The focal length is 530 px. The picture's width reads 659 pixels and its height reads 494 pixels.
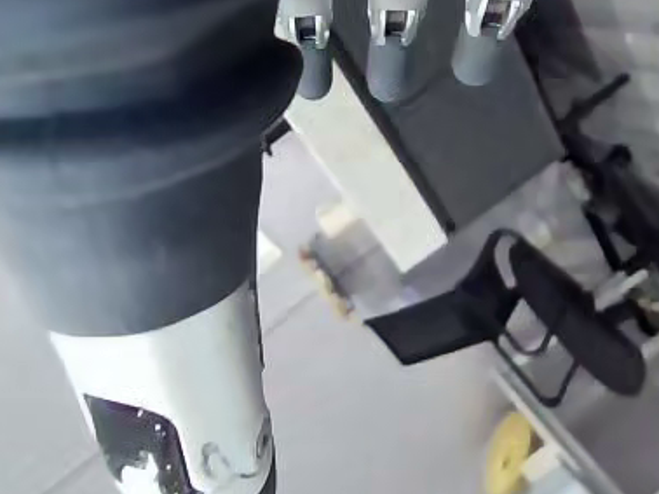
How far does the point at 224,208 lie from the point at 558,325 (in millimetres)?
1451

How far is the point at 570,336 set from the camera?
133.2cm

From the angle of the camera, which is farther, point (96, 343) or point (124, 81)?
point (96, 343)

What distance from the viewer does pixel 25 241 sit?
57 mm

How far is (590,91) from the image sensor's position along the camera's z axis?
145.8 cm

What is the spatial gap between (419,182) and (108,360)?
47.35 inches

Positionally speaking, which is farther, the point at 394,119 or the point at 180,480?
the point at 394,119

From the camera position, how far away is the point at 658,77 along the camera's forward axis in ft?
3.842

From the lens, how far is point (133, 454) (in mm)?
77

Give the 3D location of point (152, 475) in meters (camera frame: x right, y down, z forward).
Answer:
(-0.025, 0.033, 0.078)

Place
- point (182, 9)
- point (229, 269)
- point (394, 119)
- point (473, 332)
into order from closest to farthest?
point (182, 9), point (229, 269), point (394, 119), point (473, 332)

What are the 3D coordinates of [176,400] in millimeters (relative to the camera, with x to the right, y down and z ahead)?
(-20, 20, 72)

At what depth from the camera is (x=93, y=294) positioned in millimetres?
61

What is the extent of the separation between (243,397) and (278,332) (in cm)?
167.7

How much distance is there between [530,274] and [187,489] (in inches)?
55.29

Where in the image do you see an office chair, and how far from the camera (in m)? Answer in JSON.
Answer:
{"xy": [555, 315], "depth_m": 1.345}

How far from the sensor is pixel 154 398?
0.071 metres

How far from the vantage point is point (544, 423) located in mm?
1650
